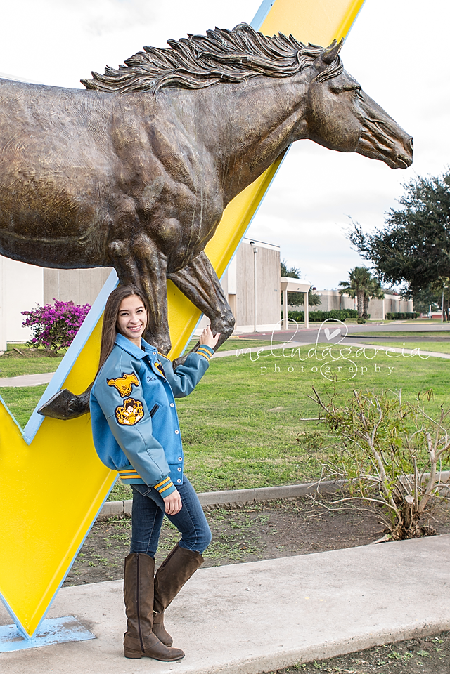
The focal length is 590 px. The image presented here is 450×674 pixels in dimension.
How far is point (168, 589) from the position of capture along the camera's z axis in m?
2.54

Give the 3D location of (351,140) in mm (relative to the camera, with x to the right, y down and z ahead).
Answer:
(586, -907, 2709)

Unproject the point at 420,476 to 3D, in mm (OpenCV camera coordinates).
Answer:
(1554, 1107, 4656)

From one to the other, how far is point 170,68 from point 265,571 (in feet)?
9.59

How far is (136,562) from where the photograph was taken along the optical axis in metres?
2.45

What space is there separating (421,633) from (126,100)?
111 inches

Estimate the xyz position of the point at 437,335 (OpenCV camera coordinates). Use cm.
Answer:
(1059, -5, 2922)

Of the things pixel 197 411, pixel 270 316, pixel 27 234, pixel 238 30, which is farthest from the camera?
pixel 270 316

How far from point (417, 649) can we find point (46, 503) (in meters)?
1.90

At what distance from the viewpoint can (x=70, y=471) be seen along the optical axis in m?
2.72

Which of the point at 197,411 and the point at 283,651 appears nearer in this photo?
the point at 283,651

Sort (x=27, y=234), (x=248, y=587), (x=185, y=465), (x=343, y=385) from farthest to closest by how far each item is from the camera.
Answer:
(x=343, y=385) > (x=185, y=465) > (x=248, y=587) > (x=27, y=234)

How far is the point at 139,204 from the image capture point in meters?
2.22

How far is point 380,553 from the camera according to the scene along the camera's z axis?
4.02 metres

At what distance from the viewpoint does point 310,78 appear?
8.50ft

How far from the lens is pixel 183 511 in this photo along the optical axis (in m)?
2.44

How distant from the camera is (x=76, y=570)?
13.6 ft

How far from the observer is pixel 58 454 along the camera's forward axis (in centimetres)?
270

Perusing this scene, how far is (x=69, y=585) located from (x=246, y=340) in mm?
20539

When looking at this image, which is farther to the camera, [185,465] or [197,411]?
[197,411]

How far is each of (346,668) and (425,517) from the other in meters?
2.54

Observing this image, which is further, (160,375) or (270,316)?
(270,316)

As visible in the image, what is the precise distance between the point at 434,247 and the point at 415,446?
2920cm
